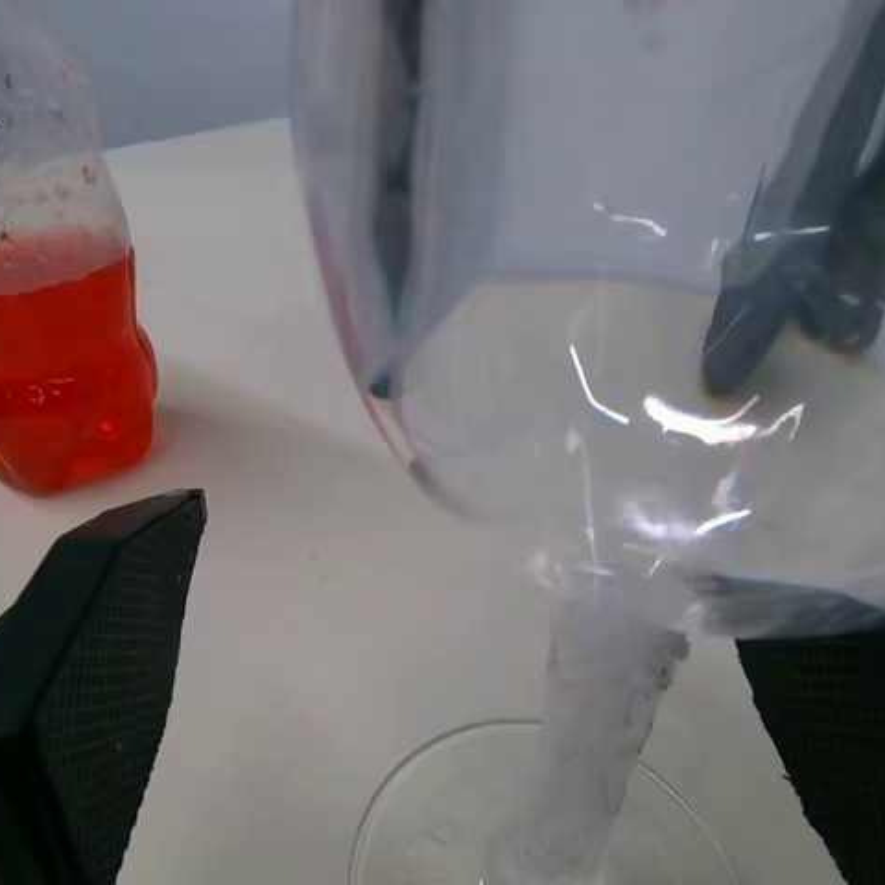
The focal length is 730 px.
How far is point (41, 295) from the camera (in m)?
0.215
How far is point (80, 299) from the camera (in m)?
0.222
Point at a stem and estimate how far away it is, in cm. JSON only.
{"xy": [611, 662], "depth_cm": 8.5}
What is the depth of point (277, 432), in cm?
26.7
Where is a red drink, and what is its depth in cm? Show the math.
Pixel: (28, 318)
Edge pixels: (13, 238), (64, 487)
Size in the image = √((64 − 13)² + (487 − 238)²) = 254 px
Actual size ≈ 8.0 cm
Distance from the camera = focal length × actual size ÷ size in the image = 730 × 8.0 ÷ 254 = 23.0 cm
